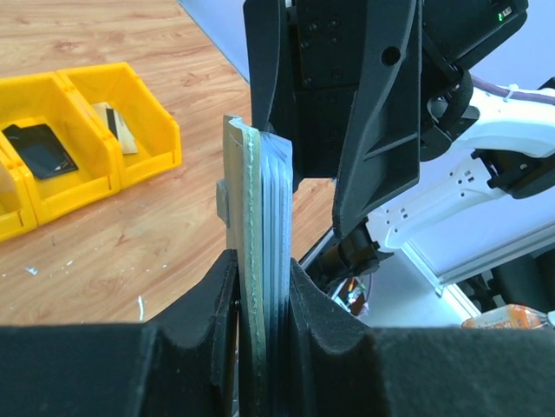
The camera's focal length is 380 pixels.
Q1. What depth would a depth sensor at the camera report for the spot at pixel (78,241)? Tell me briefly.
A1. 48.4 cm, roughly.

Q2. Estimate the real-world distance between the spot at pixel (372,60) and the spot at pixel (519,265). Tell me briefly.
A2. Close to 260.0 cm.

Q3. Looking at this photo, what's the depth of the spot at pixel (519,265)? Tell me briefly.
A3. The camera is 229.6 cm from the spot at pixel (519,265).

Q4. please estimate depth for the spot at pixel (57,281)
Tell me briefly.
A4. 44.5 cm from the camera.

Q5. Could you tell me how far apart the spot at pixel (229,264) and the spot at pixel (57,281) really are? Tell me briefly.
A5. Around 41.5 cm, point to point.

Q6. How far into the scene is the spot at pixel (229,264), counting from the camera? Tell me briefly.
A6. About 12.2 cm from the camera.

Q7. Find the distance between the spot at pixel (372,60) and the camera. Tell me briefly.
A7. I'd say 16.0 cm.

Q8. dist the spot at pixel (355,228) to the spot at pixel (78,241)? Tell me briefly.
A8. About 42.1 cm, straight-line.

